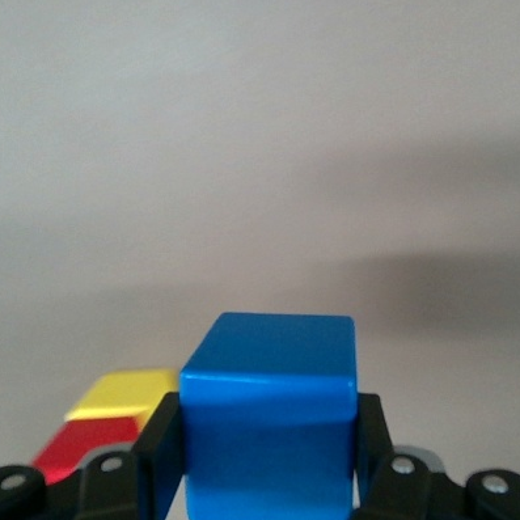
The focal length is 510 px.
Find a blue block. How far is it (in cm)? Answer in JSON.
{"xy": [270, 419], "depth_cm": 13.4}
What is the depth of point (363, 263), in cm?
31.7
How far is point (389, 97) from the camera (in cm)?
28.9
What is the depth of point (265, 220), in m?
0.32
